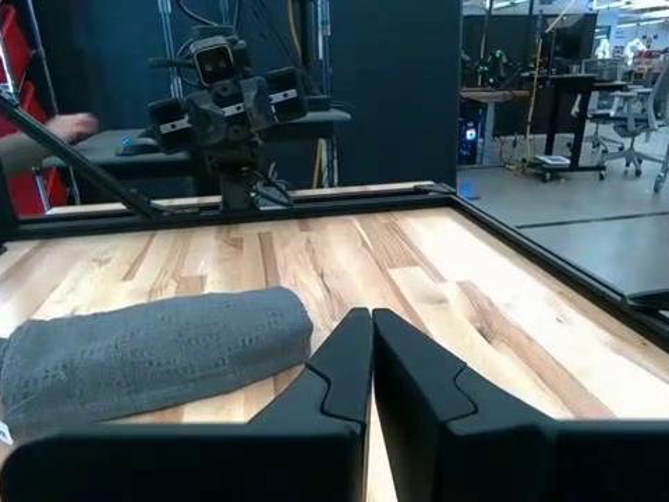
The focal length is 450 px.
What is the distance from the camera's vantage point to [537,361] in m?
0.381

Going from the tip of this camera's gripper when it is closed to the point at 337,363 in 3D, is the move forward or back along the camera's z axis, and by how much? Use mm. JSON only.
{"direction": "back", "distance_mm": 35}

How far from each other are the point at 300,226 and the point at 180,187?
564 mm

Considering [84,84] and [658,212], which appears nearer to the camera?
[84,84]

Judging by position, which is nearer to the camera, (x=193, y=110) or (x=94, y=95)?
(x=193, y=110)

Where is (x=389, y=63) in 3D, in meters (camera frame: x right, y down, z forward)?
(0.304, -1.035, 2.497)

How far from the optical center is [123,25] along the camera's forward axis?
235.2 centimetres

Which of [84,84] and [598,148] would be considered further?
[598,148]

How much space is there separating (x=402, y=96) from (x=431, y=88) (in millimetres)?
189

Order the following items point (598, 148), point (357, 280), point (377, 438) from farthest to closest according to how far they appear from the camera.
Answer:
point (598, 148) → point (357, 280) → point (377, 438)

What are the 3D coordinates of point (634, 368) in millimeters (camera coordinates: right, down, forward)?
(246, 97, 368)

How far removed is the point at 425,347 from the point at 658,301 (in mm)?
446

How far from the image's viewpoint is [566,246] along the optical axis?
9.757 ft

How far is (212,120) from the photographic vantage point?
0.527m

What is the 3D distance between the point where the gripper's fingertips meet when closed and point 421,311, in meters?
0.364

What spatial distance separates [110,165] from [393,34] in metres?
1.898

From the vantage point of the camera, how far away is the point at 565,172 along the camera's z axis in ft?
15.669

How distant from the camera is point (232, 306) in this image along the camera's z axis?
0.387m

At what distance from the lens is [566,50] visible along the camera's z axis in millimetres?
4260

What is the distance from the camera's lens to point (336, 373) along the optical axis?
0.071 m

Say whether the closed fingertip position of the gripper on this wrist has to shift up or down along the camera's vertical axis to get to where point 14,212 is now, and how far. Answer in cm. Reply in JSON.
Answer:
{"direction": "up", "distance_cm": 7.6}

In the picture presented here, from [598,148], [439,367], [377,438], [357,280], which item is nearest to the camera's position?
[439,367]

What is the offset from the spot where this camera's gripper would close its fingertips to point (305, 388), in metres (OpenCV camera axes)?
(-0.014, 0.001, -0.043)

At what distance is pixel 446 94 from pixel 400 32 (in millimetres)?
449

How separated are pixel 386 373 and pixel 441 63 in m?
2.793

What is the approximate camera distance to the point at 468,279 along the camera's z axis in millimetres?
528

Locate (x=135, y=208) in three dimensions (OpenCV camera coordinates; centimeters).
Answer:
(-31.1, -6.7, 70.6)
